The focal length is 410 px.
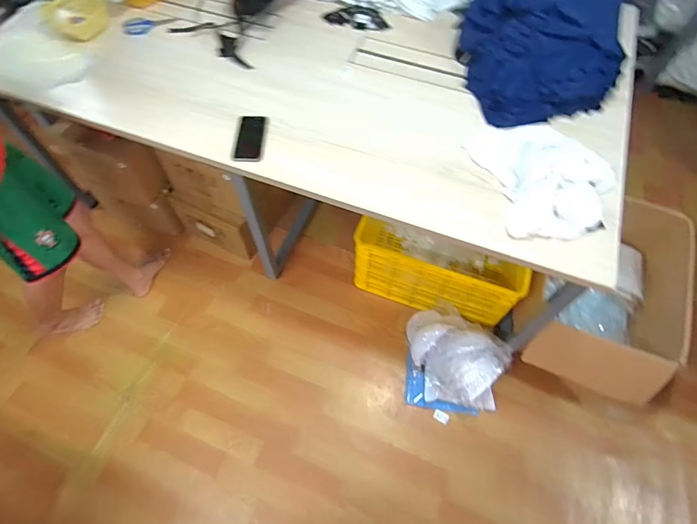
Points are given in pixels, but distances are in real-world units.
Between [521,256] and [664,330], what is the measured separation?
0.902 metres

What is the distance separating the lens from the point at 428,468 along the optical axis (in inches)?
54.57

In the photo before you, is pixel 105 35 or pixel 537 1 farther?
pixel 105 35

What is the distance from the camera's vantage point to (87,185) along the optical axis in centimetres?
182.4

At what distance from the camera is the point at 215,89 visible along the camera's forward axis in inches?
48.97

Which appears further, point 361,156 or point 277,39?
point 277,39

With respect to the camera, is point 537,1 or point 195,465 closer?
point 537,1

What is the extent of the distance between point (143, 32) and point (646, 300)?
2.055m

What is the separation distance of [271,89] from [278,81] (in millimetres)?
44

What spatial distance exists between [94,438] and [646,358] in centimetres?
188.6

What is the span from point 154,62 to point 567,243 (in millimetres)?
1325

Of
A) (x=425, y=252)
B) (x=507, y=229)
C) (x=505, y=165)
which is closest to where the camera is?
(x=507, y=229)

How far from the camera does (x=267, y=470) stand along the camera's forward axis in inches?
55.06

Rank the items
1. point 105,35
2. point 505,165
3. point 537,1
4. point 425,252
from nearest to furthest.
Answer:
point 505,165
point 537,1
point 105,35
point 425,252

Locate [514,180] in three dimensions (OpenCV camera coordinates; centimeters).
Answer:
(42.6, -20.8, 105.2)

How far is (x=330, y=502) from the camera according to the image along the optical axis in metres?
1.356

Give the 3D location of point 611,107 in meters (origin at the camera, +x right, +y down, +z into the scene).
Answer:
(0.769, -0.451, 1.197)

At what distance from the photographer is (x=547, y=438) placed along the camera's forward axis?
54.93 inches

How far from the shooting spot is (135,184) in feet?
5.214

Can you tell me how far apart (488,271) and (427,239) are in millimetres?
302

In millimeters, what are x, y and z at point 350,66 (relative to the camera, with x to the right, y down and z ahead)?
(6, -629, 1316)

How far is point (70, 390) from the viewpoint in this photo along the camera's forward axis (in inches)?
60.14

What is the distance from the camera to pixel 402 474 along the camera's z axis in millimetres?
1382
